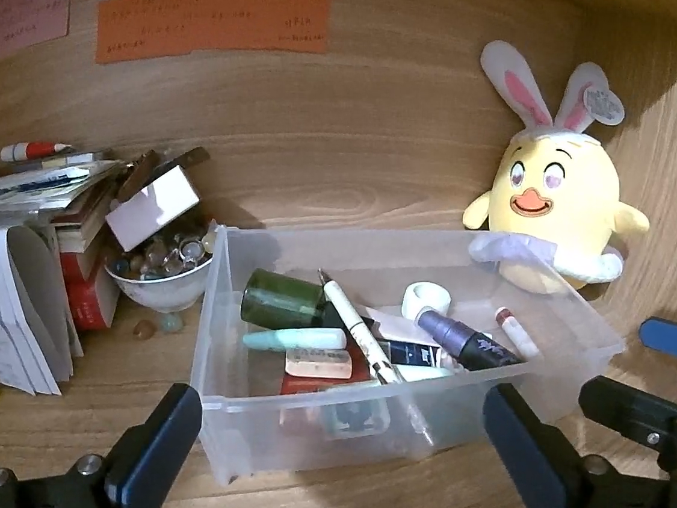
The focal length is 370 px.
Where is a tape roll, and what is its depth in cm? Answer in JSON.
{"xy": [423, 300], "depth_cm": 30.2}
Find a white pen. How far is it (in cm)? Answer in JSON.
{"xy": [354, 330], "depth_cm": 24.6}
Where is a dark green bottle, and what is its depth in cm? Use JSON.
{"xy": [283, 306], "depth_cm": 25.3}
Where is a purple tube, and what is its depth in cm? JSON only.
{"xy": [463, 342], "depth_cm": 23.7}
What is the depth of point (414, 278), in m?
0.324
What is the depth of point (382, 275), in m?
0.314
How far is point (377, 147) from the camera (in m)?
0.359
